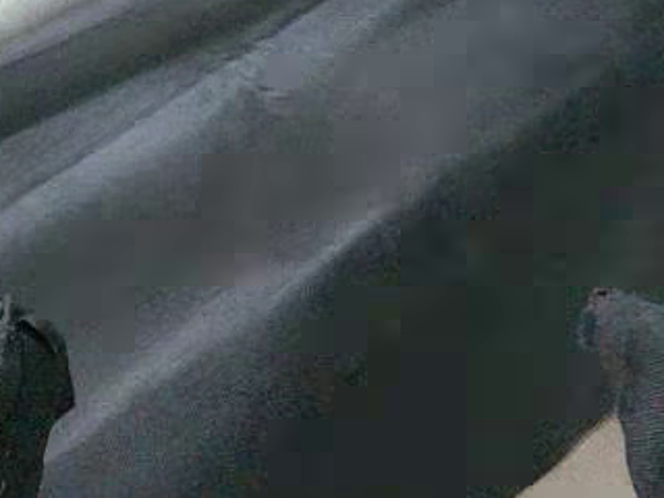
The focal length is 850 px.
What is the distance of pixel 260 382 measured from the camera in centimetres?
18.6

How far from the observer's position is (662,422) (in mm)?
91

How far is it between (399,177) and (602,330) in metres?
0.11

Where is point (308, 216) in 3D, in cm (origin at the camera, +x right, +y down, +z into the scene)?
(-0.6, -0.8, 20.4)

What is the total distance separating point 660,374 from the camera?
0.09 m

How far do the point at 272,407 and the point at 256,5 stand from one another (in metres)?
0.13

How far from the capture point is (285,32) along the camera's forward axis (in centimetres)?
24.7

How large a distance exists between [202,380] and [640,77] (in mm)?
145

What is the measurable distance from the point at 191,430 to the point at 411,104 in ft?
0.34

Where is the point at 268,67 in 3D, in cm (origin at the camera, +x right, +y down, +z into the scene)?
(-1.8, -5.1, 23.9)

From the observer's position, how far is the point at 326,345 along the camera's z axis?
0.19m

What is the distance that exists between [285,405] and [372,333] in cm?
2.8

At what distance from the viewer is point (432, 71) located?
233 millimetres

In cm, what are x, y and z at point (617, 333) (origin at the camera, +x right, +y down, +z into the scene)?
(3.3, 1.0, 10.2)

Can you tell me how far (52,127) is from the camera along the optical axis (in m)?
0.23

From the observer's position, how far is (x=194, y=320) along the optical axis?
18.8 centimetres

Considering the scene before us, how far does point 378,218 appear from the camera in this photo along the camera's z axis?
7.93 inches

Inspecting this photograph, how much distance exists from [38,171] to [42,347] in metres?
0.14
